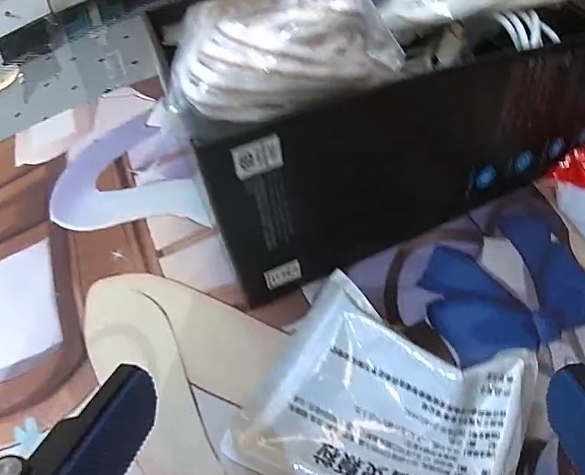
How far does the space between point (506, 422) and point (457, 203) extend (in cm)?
8.9

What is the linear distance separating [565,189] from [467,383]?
100 millimetres

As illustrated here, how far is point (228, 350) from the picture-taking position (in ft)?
0.517

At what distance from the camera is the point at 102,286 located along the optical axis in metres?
0.182

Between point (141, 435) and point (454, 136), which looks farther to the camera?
point (454, 136)

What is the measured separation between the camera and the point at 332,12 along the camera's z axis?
110 mm

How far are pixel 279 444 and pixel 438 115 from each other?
0.360 feet

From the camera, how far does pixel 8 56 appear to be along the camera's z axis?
417mm

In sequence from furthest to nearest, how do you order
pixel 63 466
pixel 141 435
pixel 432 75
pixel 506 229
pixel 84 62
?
pixel 84 62 > pixel 506 229 > pixel 432 75 > pixel 141 435 > pixel 63 466

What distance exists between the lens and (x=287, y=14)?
111mm

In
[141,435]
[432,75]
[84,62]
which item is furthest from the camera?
[84,62]

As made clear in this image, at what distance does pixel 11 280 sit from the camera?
0.623 feet

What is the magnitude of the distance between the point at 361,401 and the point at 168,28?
0.167 meters

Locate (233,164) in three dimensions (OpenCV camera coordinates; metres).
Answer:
(-0.015, -0.019, 0.119)

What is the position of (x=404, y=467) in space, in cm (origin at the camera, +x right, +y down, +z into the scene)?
(2.9, 6.3, 11.4)

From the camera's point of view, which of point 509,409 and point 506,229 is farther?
point 506,229

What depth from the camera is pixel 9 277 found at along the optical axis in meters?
0.191

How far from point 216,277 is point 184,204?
4.6 centimetres

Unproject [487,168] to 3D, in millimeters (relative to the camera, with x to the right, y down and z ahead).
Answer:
(74, -26, 167)

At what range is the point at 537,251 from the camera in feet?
0.550

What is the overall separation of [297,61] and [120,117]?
0.618 feet

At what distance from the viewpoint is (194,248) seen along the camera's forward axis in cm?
18.9

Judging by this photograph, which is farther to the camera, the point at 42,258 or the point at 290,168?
the point at 42,258
